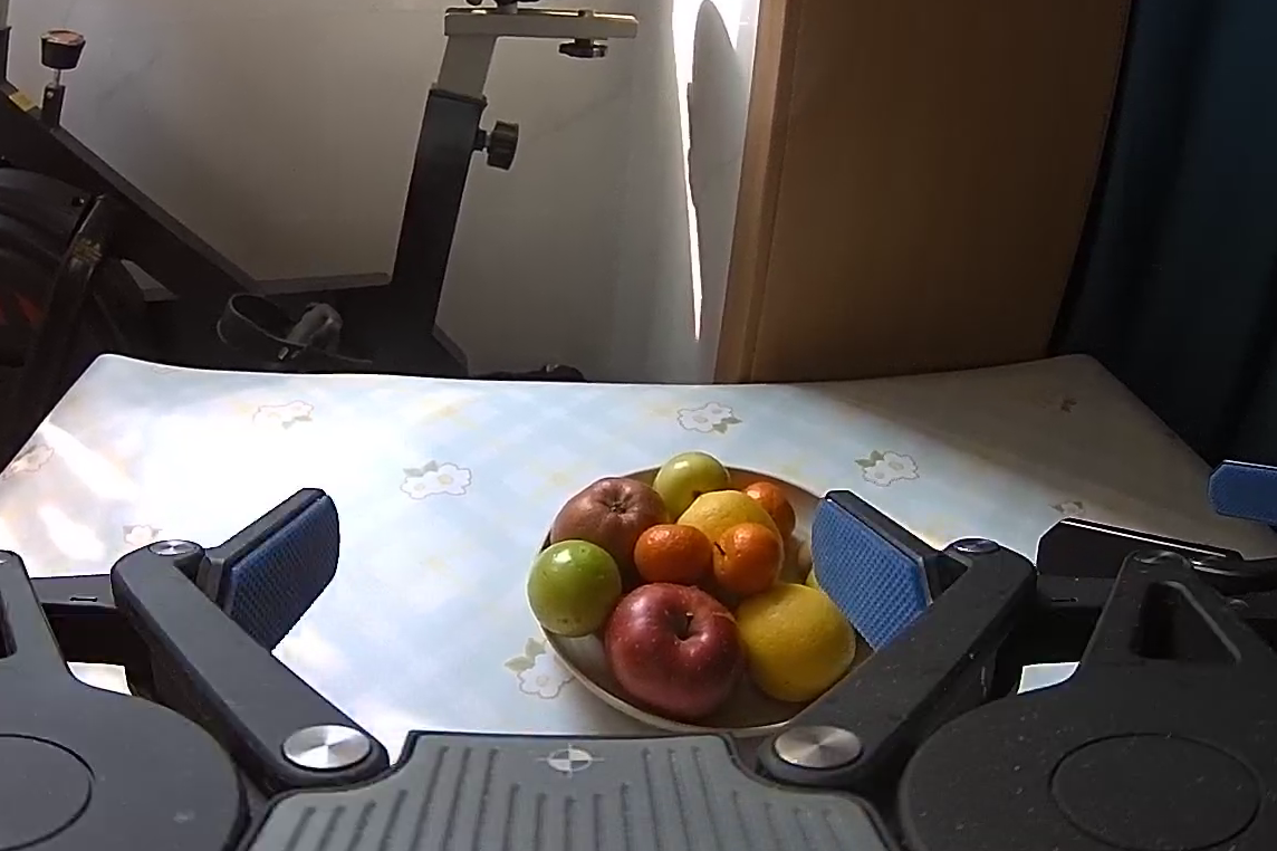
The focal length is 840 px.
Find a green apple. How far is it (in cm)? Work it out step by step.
Pixel: (572, 589)
Edges: (533, 568), (612, 608)
Size in the image = sqrt((612 - 533)**2 + (608 - 568)**2) = 89 px
Actual size ~ 4.1 cm
Distance = focal length * actual size / size in the image = 840 * 4.1 / 89 = 38.7 cm
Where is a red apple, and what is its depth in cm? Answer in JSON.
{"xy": [671, 639], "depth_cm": 34.4}
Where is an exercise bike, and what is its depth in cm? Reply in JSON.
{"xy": [38, 266], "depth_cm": 85.9}
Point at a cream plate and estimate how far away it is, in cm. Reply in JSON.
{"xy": [751, 714], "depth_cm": 35.7}
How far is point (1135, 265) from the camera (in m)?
0.632
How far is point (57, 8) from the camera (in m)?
1.007
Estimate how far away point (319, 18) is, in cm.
107.6
